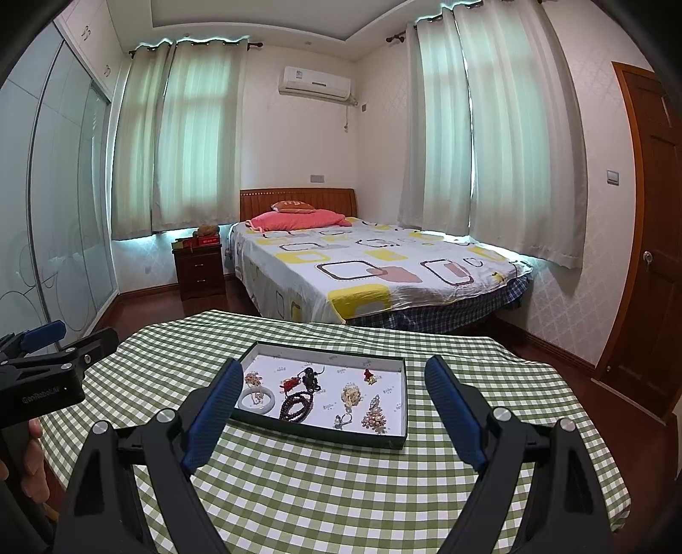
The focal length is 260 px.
Question: I need the depth offset of the spot at (207,224) relative to the spot at (469,244), please. (in m)
Answer: 0.62 m

Question: Can you tell me whether the spot at (287,199) or the spot at (305,386) is closer to the camera?
Answer: the spot at (305,386)

Question: Could you check which is nearer to the camera, the spot at (367,193) or the spot at (397,169)?
Answer: the spot at (397,169)

Question: Checking: how far is the spot at (301,506) from my camera right now? (in m)
Answer: 0.25 m

